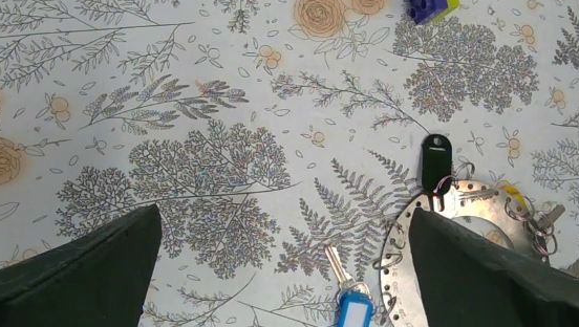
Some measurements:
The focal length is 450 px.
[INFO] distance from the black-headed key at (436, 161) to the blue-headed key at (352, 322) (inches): 5.2
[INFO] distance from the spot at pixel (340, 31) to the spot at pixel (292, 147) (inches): 3.7
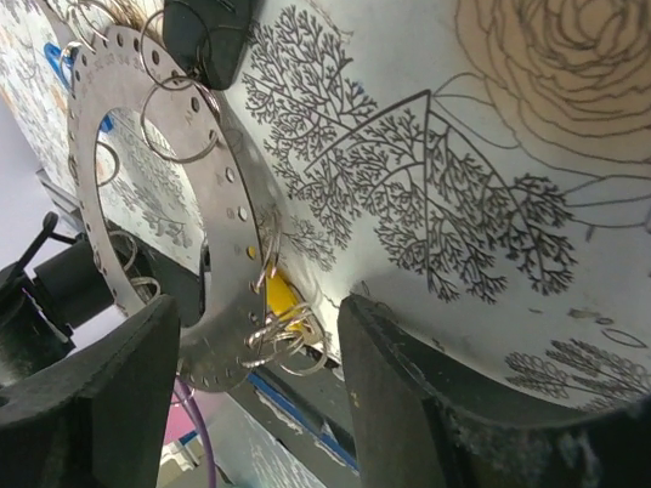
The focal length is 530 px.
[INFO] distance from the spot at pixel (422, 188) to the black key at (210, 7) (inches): 2.5
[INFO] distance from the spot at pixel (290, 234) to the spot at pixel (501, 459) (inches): 4.4
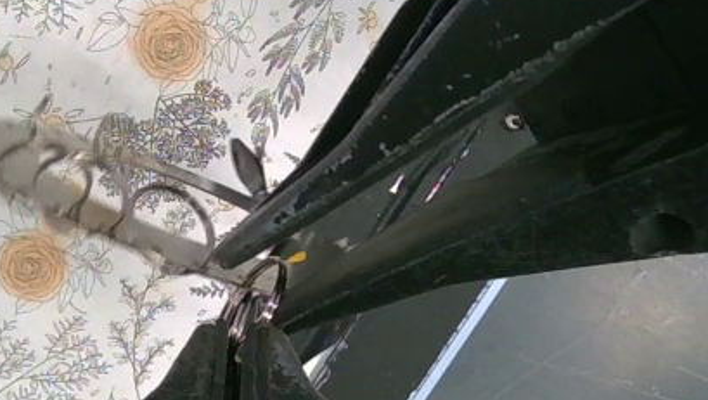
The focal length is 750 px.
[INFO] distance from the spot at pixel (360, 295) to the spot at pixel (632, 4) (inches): 2.7
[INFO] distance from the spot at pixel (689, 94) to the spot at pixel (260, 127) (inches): 12.2
